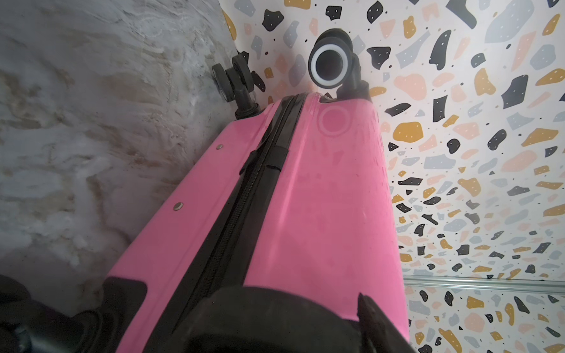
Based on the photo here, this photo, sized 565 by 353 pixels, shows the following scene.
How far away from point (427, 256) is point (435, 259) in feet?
0.098

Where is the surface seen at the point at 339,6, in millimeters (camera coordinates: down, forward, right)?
(-284, 396, 103)

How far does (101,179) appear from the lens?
19.7 centimetres

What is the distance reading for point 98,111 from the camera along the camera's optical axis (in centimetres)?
20.0

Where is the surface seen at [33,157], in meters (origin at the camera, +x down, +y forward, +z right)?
(-0.013, 0.160, -0.180)

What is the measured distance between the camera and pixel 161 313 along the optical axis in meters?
0.129

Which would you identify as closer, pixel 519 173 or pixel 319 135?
pixel 319 135

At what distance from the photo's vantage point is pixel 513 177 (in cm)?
48.9

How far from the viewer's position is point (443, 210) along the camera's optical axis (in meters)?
0.588

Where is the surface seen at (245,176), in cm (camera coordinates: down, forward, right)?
(0.1, 21.2, -3.6)

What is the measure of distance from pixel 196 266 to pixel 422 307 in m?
0.929

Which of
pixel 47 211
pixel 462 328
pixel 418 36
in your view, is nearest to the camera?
pixel 47 211

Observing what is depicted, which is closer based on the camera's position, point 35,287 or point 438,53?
point 35,287

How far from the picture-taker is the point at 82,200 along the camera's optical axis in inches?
7.20

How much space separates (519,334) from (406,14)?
3.129ft

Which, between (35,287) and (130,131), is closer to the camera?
(35,287)

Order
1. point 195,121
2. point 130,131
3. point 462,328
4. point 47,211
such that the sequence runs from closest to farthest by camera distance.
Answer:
1. point 47,211
2. point 130,131
3. point 195,121
4. point 462,328

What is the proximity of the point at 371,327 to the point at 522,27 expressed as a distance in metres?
0.525

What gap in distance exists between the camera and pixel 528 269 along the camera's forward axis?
63.2cm

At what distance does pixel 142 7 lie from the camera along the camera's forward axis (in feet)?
0.825

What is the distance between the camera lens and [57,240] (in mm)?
166

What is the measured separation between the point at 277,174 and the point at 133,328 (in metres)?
0.143

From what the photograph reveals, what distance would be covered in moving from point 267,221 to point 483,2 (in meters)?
0.474
